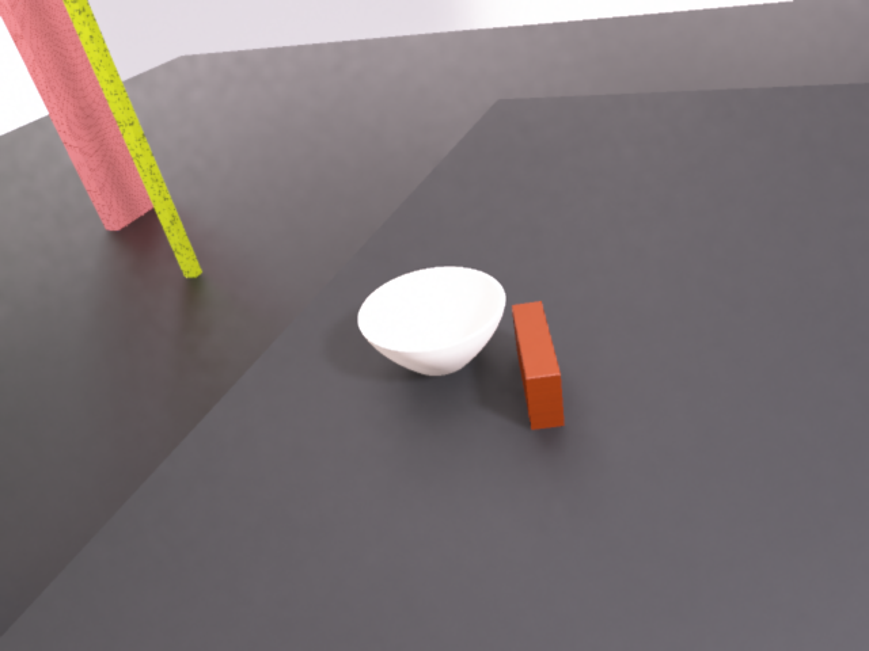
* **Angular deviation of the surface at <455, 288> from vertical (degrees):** 28°
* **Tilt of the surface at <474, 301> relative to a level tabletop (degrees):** 57°
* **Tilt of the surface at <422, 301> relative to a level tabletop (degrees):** 57°
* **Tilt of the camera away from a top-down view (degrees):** 56°
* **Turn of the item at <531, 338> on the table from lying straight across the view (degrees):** 89°
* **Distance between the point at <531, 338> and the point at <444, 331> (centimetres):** 11.7 cm
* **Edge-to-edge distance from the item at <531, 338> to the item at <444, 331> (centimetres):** 0.6 cm
